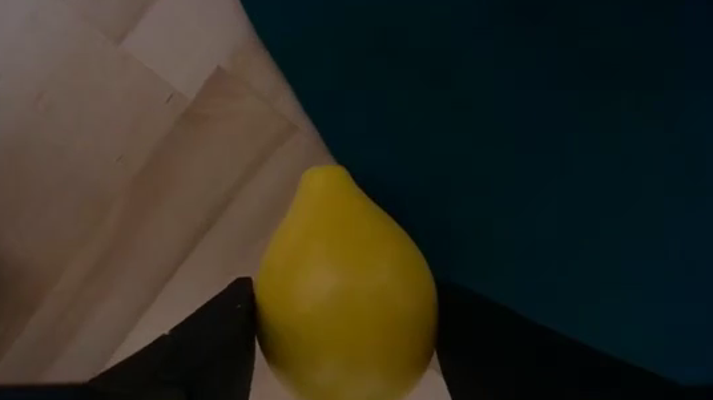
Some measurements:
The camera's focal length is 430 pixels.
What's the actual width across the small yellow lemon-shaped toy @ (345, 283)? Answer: 4.4 cm
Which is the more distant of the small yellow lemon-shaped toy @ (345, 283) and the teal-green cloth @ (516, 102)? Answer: the teal-green cloth
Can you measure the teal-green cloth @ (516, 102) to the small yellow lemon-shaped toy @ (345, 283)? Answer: 6.8 cm
